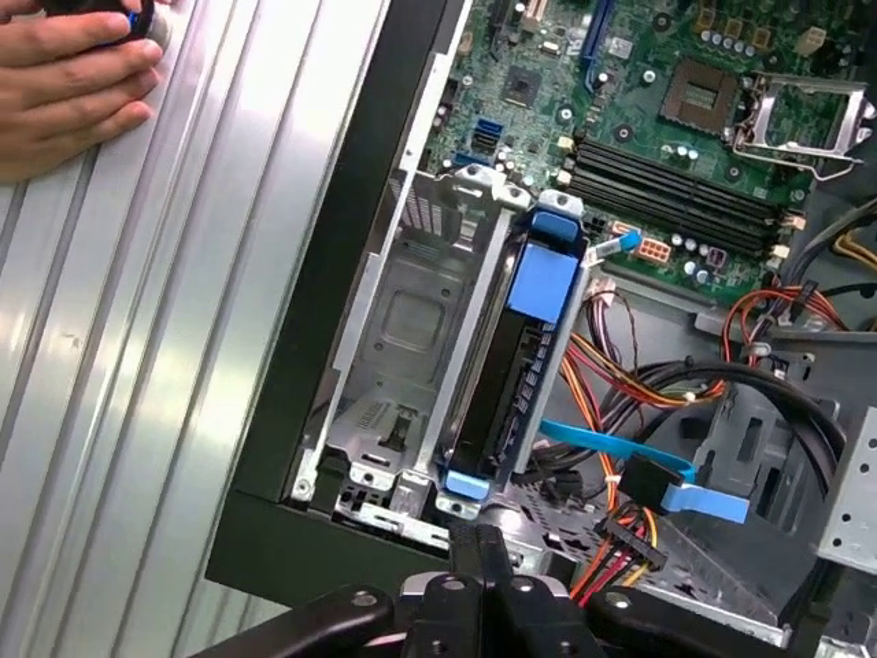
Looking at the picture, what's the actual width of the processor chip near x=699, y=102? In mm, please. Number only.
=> 42
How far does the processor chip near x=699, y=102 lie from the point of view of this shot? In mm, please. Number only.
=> 343
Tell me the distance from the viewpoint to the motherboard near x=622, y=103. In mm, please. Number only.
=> 344
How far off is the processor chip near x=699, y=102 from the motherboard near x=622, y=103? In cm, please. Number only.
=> 4.9
